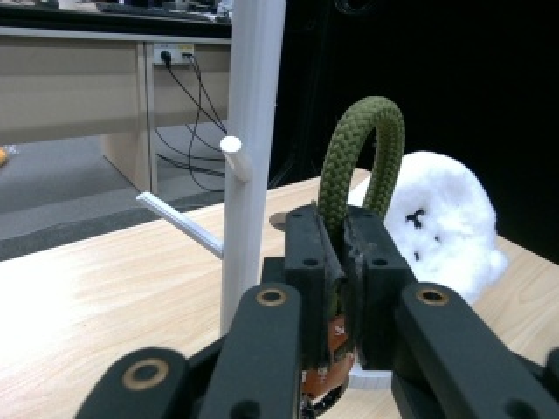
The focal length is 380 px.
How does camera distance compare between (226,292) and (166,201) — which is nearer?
(226,292)

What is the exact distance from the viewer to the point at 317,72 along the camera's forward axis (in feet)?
4.406

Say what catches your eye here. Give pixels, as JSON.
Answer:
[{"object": "post", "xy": [248, 149]}]

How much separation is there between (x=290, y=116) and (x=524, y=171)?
2.743 ft

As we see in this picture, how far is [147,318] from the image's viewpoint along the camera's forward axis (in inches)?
13.29

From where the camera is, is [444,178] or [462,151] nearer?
[444,178]

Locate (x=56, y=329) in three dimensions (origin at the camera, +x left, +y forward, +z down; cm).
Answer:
(18.2, 31.8, 9.8)

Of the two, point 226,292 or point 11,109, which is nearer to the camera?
point 226,292

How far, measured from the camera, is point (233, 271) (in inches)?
7.97

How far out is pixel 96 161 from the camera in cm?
206.1

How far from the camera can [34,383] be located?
276 millimetres

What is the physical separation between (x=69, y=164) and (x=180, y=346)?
198.1 cm

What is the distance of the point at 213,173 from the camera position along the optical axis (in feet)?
6.601

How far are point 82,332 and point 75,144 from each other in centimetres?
219.4

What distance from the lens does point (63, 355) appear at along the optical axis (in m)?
0.298

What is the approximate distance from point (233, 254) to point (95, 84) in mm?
1458

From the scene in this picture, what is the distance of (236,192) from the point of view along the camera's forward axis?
17.7 cm

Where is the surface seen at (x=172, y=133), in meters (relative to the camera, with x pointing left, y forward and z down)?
(0.577, 2.080, -0.411)
